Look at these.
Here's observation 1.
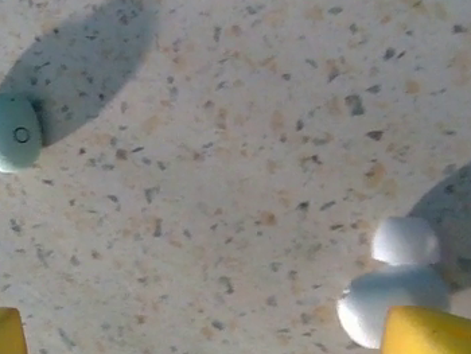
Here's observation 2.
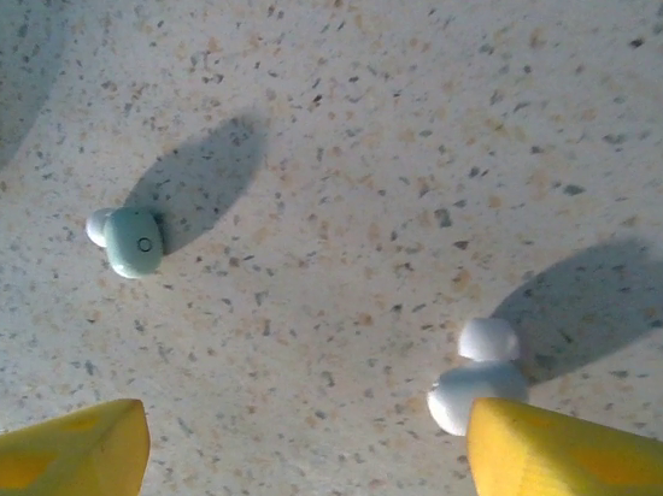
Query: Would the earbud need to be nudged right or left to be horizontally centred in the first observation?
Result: Right
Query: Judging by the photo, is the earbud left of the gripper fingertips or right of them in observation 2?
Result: Left
